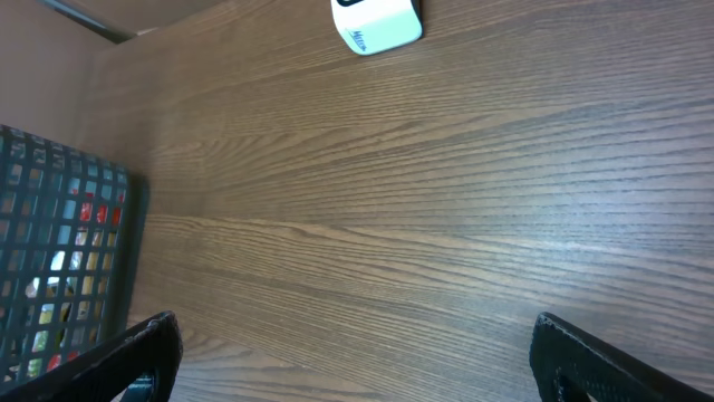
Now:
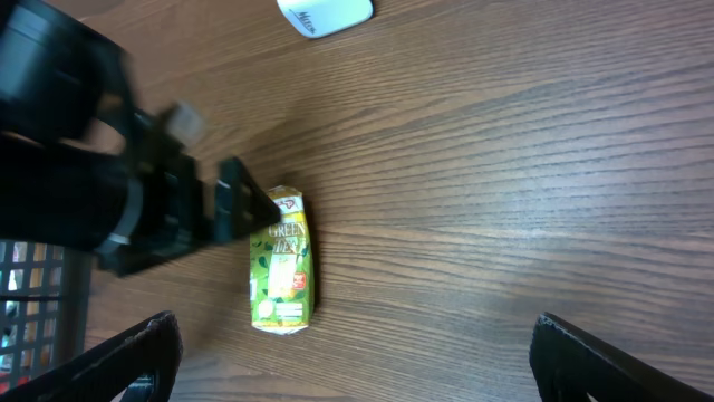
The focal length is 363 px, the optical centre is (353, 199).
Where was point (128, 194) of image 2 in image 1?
moved
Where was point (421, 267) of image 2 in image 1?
[455, 272]
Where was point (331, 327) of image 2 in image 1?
[365, 325]
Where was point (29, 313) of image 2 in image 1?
[84, 293]
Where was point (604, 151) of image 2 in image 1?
[641, 171]
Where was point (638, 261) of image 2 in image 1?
[673, 278]
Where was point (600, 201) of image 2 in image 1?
[636, 218]
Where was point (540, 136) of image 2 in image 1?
[578, 155]
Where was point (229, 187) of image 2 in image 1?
moved
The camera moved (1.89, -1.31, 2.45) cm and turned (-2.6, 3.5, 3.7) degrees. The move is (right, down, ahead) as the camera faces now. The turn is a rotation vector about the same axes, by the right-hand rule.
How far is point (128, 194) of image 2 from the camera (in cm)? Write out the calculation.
In image 1: it moved, so can't triangulate
Depth ≈ 22.9 cm
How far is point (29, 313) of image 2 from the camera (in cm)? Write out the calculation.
In image 1: (84, 293)
Lens distortion: small
Corrected for the turn = (84, 293) rotated by (2.6, -3.5, -3.7) degrees = (58, 298)
Shift in x = 58 - 29 = 29 px
Pixels from centre = 58 - 353 = -295 px
Depth = (focal length · move right - pixels from centre · move ahead) / shift = (363 · 1.89 - (-295) · 2.45) / 29 = (686.07 - (-722.75)) / 29 = 1408.82 / 29 = 48.6 cm
